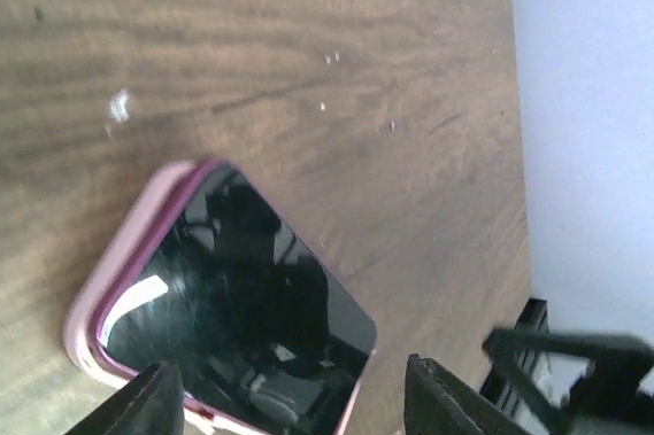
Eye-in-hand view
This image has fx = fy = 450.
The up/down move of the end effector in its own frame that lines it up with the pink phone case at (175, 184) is 2.2 centimetres up.
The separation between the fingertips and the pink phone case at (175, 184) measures 7.8 centimetres.
